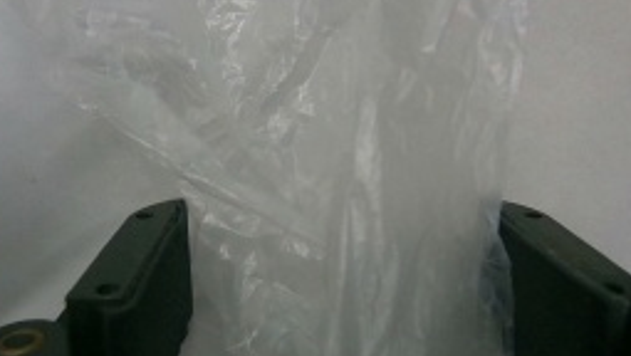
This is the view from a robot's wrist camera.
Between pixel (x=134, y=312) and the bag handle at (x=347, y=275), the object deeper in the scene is the bag handle at (x=347, y=275).
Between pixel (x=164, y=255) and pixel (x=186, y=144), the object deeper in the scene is pixel (x=186, y=144).
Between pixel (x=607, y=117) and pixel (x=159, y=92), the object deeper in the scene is pixel (x=607, y=117).
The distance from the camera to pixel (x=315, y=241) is 94 mm.
